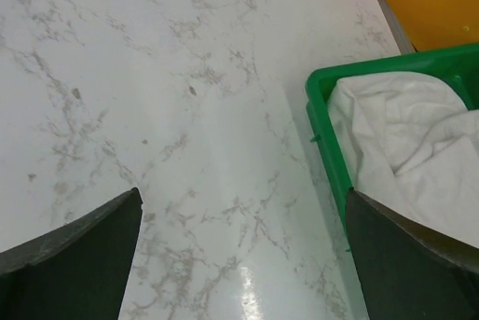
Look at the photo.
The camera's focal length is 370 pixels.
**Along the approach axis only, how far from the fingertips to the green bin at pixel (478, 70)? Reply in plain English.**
Projected onto the approach axis, the distance from the fingertips to the green bin at pixel (478, 70) comes to 27.4 cm.

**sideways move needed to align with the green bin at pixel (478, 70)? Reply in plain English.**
The lateral offset of the green bin at pixel (478, 70) from the gripper fingertips is 28.7 cm right.

